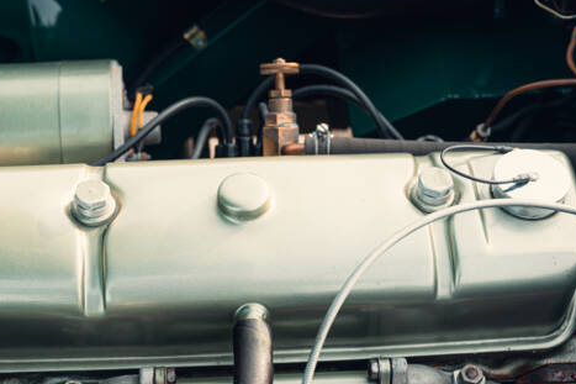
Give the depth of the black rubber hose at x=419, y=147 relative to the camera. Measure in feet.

3.9 feet

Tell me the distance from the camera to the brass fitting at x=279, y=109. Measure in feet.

4.1 feet

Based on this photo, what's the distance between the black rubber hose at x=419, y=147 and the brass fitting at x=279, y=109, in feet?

0.4 feet

